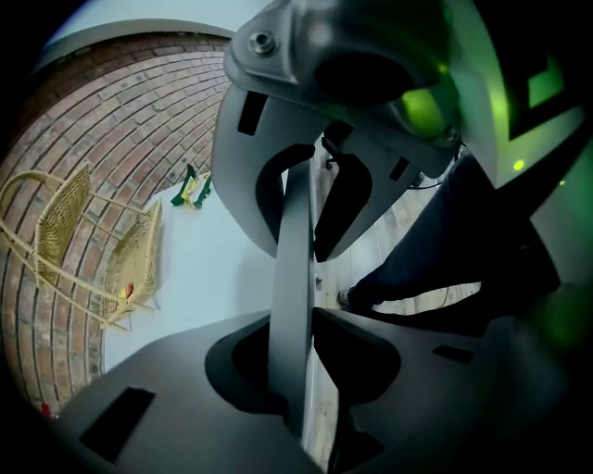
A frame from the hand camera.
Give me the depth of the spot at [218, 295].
16.6 centimetres
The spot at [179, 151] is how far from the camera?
48.2 centimetres
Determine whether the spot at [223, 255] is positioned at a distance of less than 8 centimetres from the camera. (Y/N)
N
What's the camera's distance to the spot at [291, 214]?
7.4 centimetres
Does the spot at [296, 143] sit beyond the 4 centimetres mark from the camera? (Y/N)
Y
